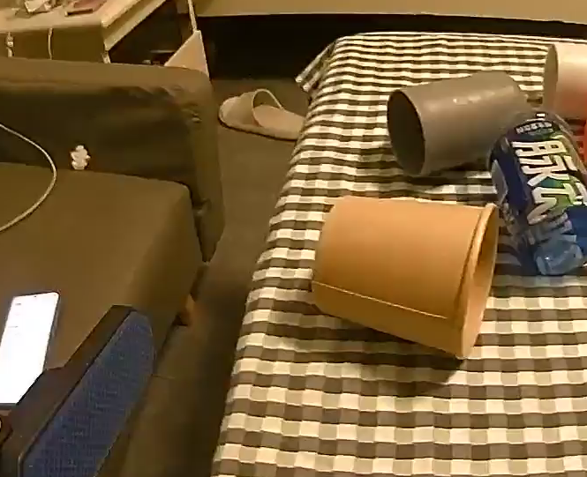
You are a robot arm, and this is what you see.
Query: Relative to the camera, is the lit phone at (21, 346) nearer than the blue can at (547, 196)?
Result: No.
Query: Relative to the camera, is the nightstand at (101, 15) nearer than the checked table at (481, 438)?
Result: No.
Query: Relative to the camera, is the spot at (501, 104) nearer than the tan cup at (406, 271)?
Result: No.
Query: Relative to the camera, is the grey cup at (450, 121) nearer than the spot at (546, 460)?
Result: No.
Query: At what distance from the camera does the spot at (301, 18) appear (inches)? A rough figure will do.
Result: 66 inches.
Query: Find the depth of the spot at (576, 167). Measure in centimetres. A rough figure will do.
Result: 31 centimetres.
